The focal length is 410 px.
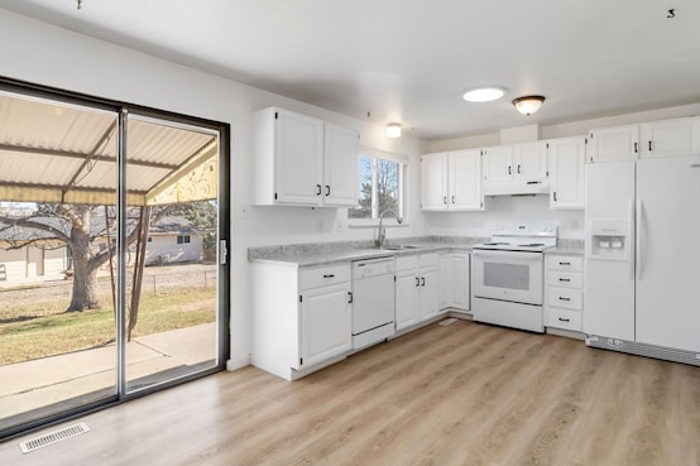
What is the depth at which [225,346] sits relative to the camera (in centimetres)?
348

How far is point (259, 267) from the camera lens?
139 inches

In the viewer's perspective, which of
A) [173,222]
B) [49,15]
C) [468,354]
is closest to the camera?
[49,15]

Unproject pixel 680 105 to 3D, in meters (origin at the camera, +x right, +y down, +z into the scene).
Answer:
(3.31, -1.28, 3.93)

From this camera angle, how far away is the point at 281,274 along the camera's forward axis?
3.35 metres

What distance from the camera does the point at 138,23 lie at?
2.41 m

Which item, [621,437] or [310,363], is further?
[310,363]

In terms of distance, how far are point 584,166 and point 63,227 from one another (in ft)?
15.4

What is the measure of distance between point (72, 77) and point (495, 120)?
13.3 feet

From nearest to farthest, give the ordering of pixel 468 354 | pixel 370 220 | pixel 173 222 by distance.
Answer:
pixel 173 222
pixel 468 354
pixel 370 220

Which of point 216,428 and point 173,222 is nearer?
point 216,428

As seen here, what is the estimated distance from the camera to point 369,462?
7.15 feet

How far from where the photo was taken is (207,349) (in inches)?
140

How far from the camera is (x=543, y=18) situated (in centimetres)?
228

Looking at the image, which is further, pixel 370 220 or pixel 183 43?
pixel 370 220

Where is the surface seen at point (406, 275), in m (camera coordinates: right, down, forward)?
(0.61, 0.46, 4.39)

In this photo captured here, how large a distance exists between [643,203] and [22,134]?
4844 millimetres

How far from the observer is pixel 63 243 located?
2.71 m

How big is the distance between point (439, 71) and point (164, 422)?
123 inches

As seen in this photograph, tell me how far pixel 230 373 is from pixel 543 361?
273 centimetres

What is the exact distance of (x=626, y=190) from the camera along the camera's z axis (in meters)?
3.70

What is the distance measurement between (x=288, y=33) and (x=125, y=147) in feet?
4.62

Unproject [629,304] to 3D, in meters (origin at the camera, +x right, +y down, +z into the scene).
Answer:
(2.61, 0.67, 3.74)
